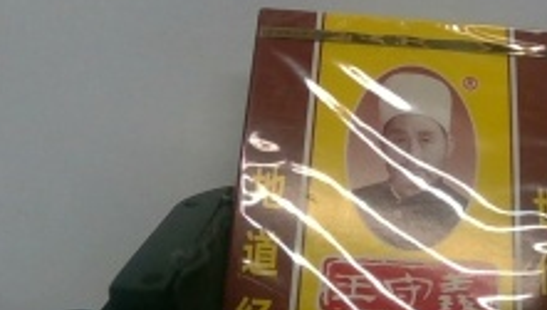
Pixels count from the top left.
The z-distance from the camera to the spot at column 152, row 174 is 12 centimetres.
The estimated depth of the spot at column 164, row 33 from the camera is 14 centimetres.
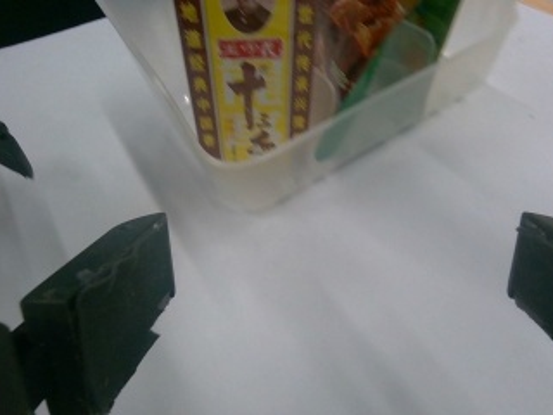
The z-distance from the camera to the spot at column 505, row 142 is 23 centimetres.
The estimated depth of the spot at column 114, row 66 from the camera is 34 centimetres.
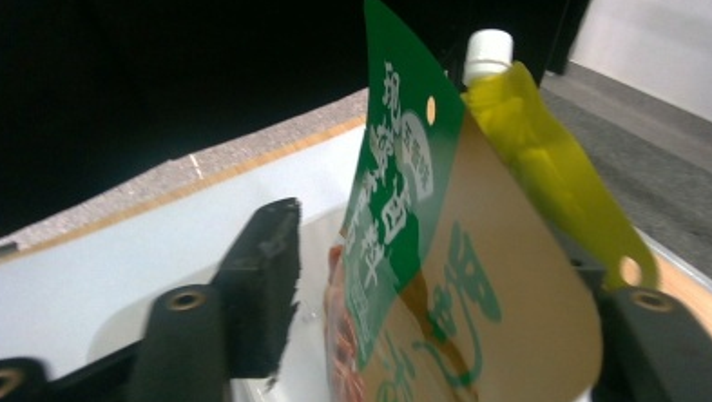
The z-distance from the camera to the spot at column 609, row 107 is 154 centimetres.
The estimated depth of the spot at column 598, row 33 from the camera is 150 centimetres.
